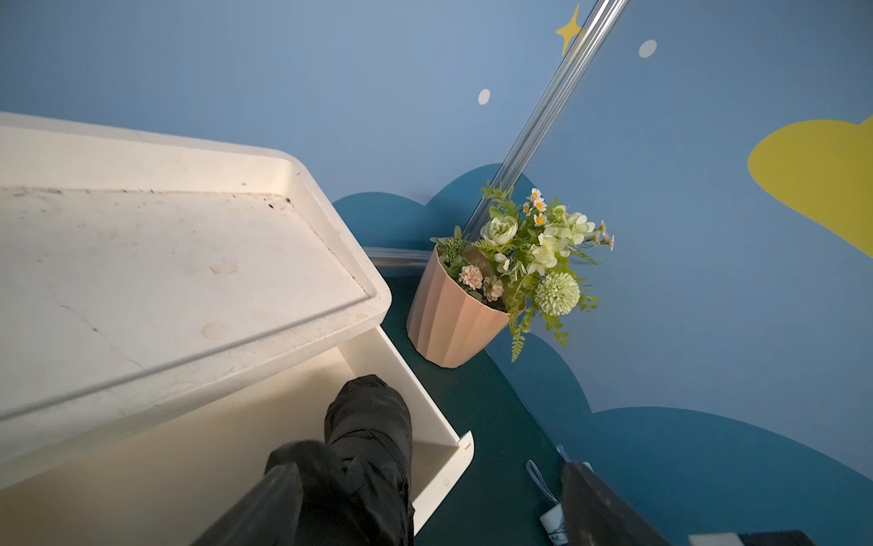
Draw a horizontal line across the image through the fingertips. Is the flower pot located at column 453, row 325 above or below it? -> Above.
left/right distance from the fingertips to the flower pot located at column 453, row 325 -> Right: 36 mm.
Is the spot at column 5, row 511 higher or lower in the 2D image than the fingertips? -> Lower.
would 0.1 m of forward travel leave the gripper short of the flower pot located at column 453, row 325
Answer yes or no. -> Yes.
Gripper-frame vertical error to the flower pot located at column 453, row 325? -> Down: 189 mm.
